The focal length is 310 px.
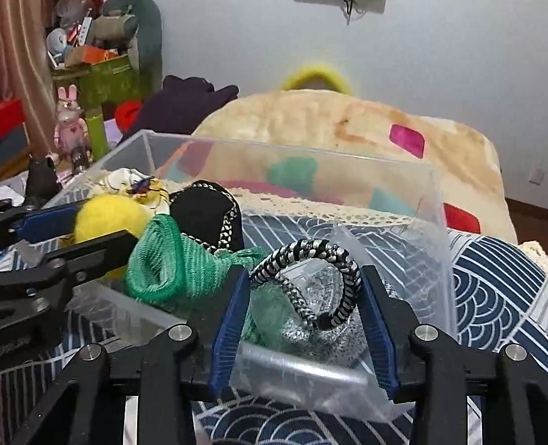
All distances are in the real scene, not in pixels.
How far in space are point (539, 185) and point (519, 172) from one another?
6.76 inches

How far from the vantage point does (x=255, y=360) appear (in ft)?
0.35

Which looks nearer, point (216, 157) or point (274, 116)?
point (216, 157)

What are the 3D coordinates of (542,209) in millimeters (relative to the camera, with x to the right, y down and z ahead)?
(1558, -40, 1305)

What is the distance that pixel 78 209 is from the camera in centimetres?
16.0

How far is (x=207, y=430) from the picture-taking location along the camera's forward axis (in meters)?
0.14

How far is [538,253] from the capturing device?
22.9 cm

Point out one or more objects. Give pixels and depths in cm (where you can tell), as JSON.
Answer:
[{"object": "green cord", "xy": [168, 269]}, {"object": "bin", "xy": [434, 217], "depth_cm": 16.5}, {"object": "ball", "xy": [108, 217], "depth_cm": 15.2}]

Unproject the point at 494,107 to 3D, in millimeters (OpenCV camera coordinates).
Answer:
(1044, -536, 1125)

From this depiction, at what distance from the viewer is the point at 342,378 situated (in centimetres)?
9.9

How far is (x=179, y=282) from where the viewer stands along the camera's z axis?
130 mm

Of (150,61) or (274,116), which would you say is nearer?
(274,116)

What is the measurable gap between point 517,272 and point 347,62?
1.34 metres

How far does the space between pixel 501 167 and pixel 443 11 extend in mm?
855

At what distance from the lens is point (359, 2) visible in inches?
41.98

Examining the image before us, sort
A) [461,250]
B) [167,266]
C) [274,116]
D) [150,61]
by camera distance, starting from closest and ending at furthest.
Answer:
[167,266] < [461,250] < [274,116] < [150,61]

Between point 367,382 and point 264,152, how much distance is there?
188mm

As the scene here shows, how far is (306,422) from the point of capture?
0.14 m
